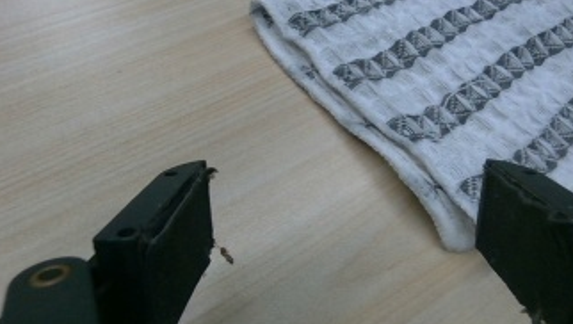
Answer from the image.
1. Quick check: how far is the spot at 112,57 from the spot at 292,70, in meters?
approximately 0.074 meters
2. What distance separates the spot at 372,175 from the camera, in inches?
approximately 5.7 inches
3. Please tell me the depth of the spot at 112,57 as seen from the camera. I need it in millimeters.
approximately 164 millimeters
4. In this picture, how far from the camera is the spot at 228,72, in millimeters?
approximately 164 millimeters
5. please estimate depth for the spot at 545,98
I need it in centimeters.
approximately 16.0 centimeters
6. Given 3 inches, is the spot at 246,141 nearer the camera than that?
nope
